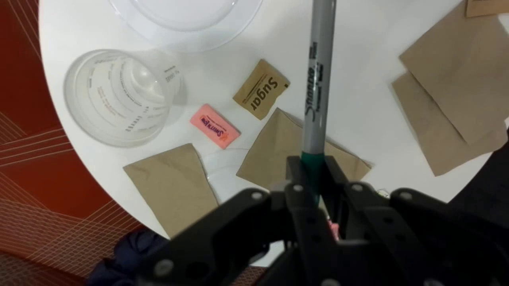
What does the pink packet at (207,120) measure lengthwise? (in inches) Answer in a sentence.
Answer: In the real world, the longest dimension of the pink packet at (207,120) is about 2.4 in.
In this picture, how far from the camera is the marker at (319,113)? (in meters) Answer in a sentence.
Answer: The distance between the lens and the marker at (319,113) is 0.154 m.
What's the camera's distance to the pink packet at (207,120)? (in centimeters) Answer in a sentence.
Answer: Relative to the camera, the pink packet at (207,120) sits at a depth of 38.8 cm.
